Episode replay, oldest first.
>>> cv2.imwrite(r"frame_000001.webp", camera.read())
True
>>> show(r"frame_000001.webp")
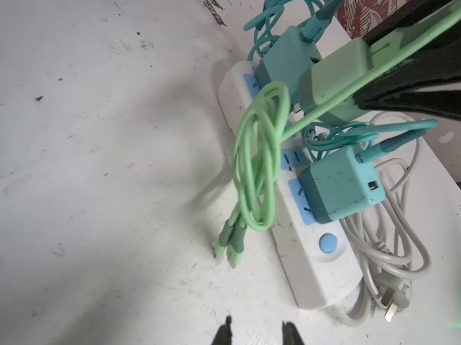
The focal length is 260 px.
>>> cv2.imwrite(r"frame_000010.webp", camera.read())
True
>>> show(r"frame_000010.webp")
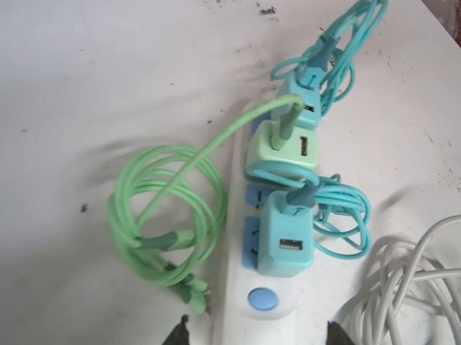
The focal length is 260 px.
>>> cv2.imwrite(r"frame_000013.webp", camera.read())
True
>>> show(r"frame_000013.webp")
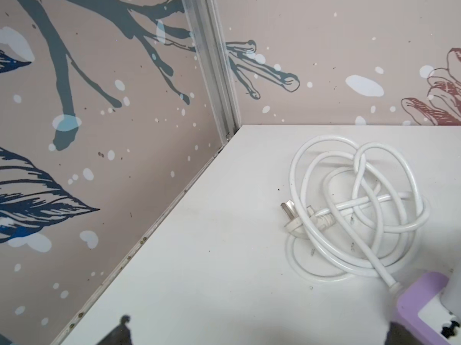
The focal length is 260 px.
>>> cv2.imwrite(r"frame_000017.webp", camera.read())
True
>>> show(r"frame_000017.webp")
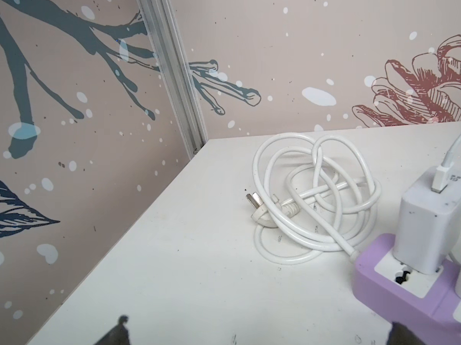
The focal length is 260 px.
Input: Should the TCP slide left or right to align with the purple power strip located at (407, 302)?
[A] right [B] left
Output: A
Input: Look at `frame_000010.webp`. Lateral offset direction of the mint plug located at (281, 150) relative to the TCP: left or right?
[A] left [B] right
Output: B
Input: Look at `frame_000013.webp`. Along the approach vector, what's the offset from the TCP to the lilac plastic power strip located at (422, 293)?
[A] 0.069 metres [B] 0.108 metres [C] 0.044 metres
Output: A
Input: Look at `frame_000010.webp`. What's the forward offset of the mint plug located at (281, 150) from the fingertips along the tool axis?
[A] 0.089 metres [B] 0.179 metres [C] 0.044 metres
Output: A
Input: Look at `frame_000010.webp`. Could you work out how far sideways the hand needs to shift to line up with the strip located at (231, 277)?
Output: left by 0.015 metres
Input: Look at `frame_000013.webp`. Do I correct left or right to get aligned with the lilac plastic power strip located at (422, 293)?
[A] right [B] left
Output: A
